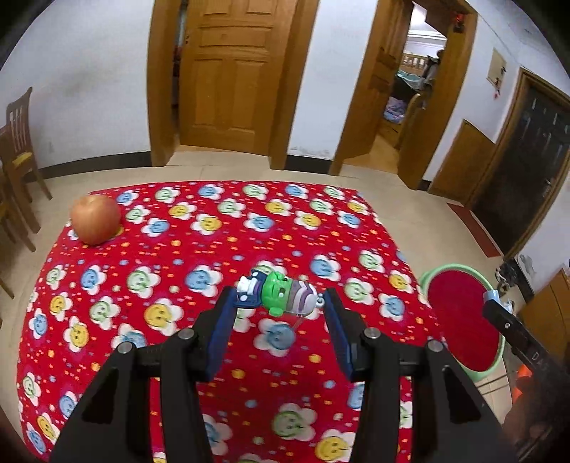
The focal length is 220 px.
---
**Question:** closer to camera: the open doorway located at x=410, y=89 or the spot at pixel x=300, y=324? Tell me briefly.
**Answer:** The spot at pixel x=300, y=324, by the look of it.

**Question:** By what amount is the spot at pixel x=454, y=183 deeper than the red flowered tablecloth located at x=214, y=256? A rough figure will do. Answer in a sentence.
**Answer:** The spot at pixel x=454, y=183 sits 60 inches further back.

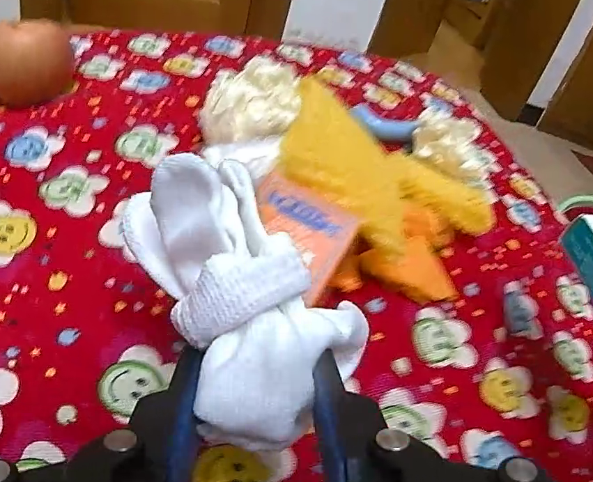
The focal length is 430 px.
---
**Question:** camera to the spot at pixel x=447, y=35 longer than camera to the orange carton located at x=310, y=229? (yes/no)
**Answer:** yes

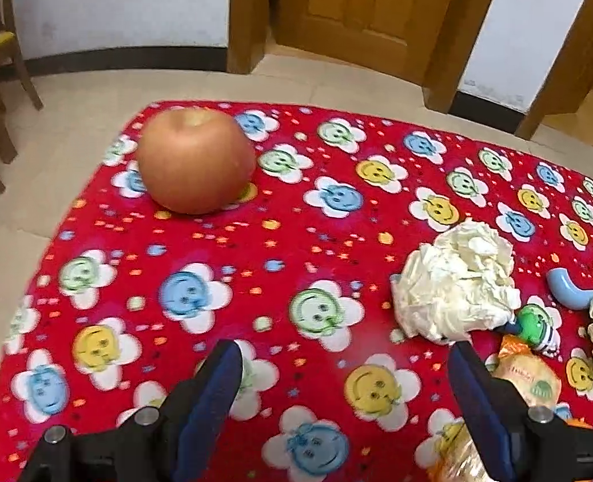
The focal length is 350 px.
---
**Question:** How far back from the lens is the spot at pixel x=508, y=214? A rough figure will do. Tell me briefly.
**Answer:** 10 inches or so.

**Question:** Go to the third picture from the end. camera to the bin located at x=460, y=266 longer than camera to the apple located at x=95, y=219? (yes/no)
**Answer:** yes

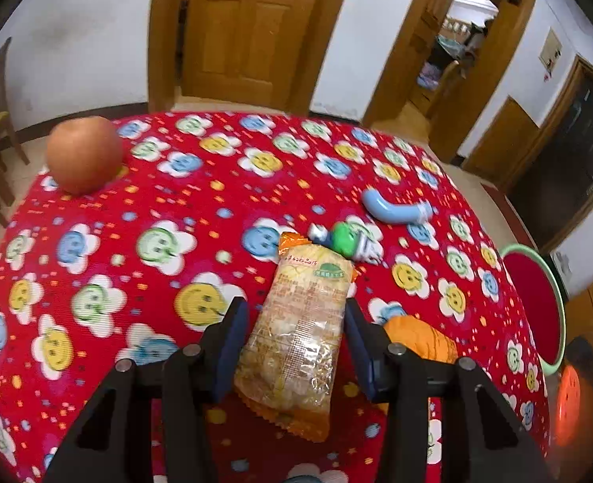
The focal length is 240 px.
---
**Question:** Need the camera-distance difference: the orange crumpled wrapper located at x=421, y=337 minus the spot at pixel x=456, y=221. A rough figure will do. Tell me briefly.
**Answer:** -5 inches, approximately.

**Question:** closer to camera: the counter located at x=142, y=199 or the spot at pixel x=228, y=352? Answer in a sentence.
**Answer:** The spot at pixel x=228, y=352 is nearer the lens.

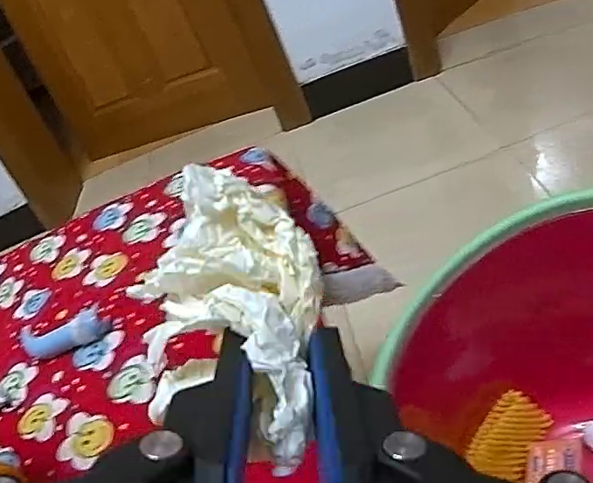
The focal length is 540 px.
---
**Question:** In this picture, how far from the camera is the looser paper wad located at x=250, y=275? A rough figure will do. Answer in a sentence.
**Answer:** Its depth is about 5 inches.

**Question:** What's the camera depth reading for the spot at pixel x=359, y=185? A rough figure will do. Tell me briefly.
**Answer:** Roughly 52 inches from the viewpoint.

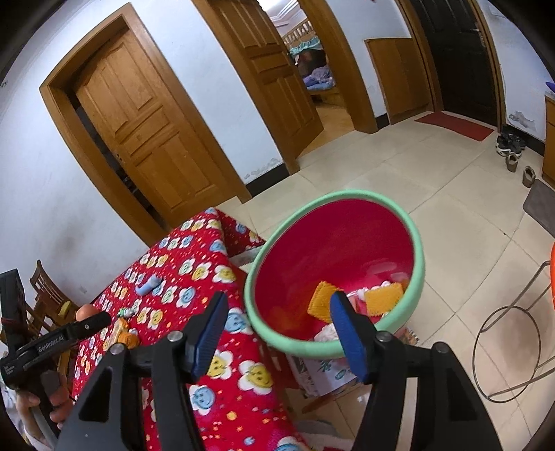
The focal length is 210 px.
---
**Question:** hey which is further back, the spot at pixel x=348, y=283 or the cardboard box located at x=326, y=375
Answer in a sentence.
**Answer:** It would be the spot at pixel x=348, y=283.

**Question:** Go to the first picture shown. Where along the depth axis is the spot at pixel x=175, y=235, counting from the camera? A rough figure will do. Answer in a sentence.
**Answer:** The depth is 10 inches.

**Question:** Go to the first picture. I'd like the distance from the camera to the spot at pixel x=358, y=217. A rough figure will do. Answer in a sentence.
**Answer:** That's 14 inches.

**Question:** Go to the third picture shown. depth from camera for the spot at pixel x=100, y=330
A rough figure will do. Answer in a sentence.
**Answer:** The camera is 7 inches from the spot at pixel x=100, y=330.

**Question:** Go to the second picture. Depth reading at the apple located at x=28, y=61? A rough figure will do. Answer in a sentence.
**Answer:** I'd say 9 inches.

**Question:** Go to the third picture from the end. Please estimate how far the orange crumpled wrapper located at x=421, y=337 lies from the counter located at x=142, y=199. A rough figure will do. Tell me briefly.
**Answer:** ~8 inches

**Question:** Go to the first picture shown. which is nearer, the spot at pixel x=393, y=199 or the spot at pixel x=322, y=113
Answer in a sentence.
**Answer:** The spot at pixel x=322, y=113 is closest.

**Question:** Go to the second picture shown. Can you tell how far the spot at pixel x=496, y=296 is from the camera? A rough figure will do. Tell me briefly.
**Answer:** Around 10 inches.

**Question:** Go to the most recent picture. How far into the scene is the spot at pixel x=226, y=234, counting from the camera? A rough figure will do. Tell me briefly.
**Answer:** Roughly 20 inches from the viewpoint.

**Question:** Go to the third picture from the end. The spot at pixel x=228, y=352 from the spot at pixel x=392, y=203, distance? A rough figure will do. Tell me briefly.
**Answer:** Close to 8 inches.

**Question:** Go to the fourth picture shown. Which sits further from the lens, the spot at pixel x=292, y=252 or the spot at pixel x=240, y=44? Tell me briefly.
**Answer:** Looks like the spot at pixel x=240, y=44.

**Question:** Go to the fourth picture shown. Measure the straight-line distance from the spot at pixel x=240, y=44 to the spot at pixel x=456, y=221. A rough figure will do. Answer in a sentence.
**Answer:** My estimate is 62 inches.

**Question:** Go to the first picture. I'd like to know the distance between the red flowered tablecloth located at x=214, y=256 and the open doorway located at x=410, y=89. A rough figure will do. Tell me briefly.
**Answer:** Around 155 inches, point to point.

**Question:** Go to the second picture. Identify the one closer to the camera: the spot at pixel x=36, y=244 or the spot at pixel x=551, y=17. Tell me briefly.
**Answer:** Looks like the spot at pixel x=36, y=244.

